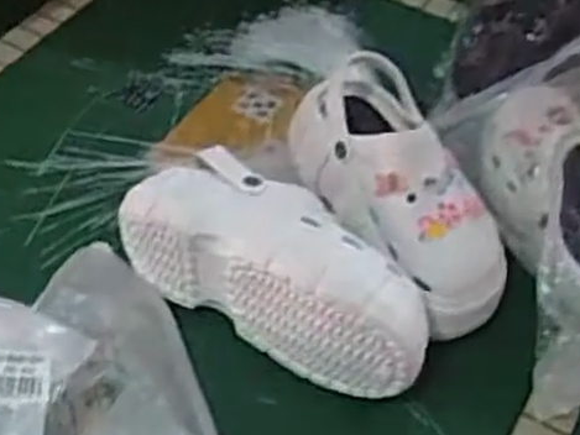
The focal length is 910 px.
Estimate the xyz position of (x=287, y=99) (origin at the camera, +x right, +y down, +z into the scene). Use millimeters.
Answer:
(-3, -128, 993)

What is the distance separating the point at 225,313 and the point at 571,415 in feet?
0.944

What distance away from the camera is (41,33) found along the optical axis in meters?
1.060

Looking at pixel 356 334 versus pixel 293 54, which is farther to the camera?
pixel 293 54

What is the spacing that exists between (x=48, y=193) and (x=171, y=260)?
0.200m

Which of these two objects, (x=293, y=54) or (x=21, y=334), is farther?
(x=293, y=54)

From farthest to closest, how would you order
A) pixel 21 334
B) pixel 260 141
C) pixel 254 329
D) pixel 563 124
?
pixel 260 141 > pixel 563 124 > pixel 254 329 > pixel 21 334

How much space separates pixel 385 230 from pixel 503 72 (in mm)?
269

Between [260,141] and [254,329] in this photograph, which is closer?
[254,329]

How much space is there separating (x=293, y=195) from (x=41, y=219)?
260mm

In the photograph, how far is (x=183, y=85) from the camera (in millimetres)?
1013

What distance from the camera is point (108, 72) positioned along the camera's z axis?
100.1 centimetres

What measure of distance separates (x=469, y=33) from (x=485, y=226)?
0.271 meters

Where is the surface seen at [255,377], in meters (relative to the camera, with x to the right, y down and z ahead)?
(-0.029, 0.132, 0.751)

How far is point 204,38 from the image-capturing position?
105.9 centimetres

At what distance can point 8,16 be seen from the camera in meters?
1.078

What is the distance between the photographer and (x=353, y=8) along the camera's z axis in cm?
111.4

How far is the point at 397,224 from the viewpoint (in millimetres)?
769

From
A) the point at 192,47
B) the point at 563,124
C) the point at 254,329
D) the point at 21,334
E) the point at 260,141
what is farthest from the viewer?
the point at 192,47

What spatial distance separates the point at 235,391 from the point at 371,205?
0.197m

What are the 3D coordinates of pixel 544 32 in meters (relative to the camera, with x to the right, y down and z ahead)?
(0.252, -0.183, 0.925)

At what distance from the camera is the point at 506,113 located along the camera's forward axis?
893 millimetres

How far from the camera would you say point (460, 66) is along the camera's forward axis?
0.981 m
